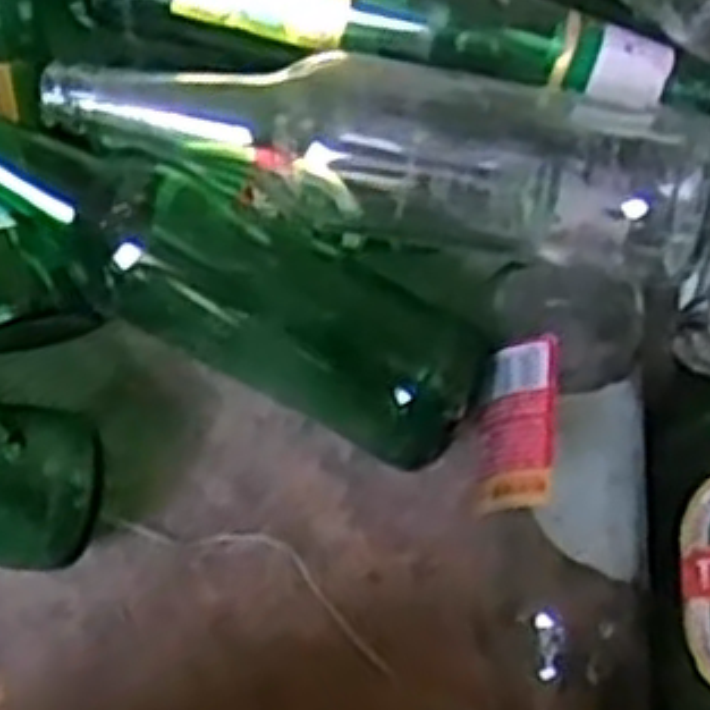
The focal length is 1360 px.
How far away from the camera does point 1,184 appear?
52.1cm

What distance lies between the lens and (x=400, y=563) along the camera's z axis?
1.896 ft

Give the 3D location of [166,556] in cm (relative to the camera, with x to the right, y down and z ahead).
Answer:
(-8.0, 8.6, 57.4)

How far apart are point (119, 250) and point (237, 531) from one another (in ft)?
0.440

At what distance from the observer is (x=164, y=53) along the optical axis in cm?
57.0

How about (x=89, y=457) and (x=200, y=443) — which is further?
(x=200, y=443)

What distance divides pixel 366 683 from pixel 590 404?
149mm

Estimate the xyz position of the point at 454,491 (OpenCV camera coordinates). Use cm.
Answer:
(4.3, 5.9, 59.5)

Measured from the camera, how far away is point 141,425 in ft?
1.950

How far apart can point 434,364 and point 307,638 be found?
126 mm

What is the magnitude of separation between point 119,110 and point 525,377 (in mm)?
193

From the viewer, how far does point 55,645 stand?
1.832ft

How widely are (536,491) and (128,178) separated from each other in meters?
0.199

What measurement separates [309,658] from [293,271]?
6.36 inches

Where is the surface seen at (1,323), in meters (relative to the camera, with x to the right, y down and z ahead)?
(-0.149, -0.014, 0.561)

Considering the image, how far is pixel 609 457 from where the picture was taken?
0.566 m

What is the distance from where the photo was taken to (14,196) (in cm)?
52.8

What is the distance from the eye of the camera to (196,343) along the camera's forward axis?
546 mm

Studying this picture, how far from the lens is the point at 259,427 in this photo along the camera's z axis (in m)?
0.598
